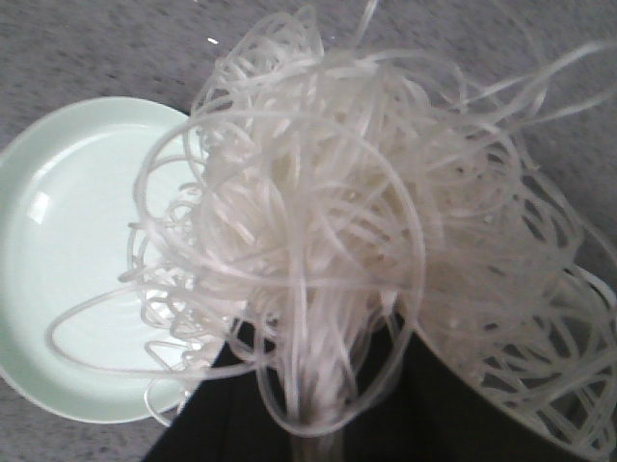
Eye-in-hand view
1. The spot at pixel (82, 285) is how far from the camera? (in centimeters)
28.5
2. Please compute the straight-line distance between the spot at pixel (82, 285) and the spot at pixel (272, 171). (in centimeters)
21.7
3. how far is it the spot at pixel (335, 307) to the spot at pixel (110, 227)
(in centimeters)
23.5
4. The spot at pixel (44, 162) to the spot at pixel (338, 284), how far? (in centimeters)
26.9
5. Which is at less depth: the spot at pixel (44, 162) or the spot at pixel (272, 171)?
spot at pixel (272, 171)
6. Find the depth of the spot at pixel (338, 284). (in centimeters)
9.5
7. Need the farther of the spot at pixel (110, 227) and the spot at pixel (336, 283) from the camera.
spot at pixel (110, 227)
